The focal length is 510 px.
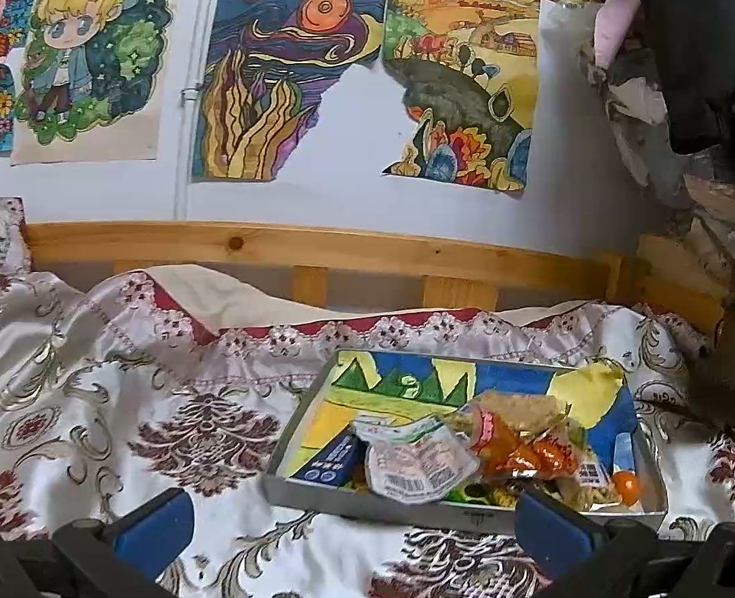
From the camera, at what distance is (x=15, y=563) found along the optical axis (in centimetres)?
6.1

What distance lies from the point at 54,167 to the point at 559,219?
81.9 cm

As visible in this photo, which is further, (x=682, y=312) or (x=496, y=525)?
(x=682, y=312)

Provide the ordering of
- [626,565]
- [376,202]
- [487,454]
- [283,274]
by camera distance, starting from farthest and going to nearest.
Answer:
[376,202] > [283,274] > [487,454] > [626,565]

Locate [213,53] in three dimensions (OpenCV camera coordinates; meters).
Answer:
(-0.224, -0.374, 0.666)

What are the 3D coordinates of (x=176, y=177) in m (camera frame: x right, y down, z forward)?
(-0.280, -0.187, 0.698)

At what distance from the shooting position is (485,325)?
650 millimetres

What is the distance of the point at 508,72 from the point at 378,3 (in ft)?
0.764

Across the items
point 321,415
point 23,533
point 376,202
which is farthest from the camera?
point 376,202

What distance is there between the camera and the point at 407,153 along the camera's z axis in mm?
751

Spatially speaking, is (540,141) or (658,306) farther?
(540,141)

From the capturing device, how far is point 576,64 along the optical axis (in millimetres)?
750

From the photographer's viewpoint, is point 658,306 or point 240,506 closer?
point 240,506

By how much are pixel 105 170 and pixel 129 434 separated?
427 mm

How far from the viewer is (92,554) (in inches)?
2.80

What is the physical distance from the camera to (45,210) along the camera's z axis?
664 millimetres

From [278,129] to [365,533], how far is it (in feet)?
1.864

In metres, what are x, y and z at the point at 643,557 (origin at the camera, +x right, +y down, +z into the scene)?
(0.052, 0.045, 0.073)

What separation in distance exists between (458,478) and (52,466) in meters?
0.320

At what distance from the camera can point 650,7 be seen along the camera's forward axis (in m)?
0.454

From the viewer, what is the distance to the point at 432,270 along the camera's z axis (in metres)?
0.725

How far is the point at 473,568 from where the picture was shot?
0.317 m
